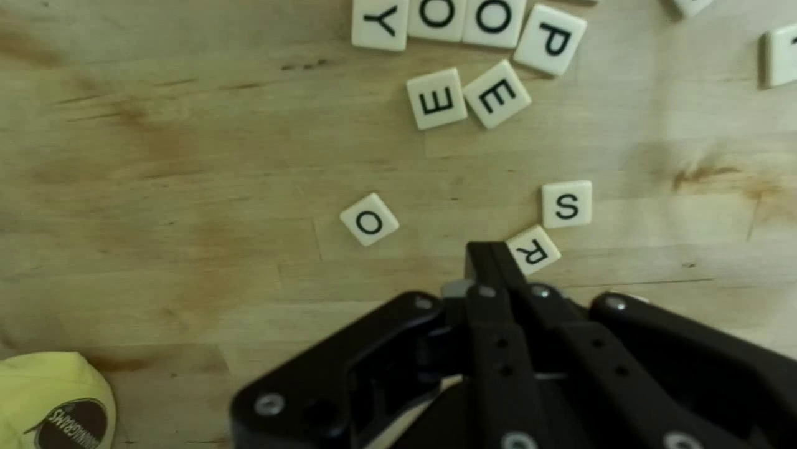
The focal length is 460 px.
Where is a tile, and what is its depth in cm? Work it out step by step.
Pixel: (496, 94)
Edges: (473, 110), (519, 80)
Size in pixels = sqrt((519 - 473)^2 + (110 - 80)^2) = 55 px
True size: about 1.9 cm
Distance from the camera = focal length * true size / size in pixels = 460 * 1.9 / 55 = 15.9 cm
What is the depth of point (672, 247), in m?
0.193
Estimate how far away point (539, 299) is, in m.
0.125
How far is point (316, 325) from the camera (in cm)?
22.6
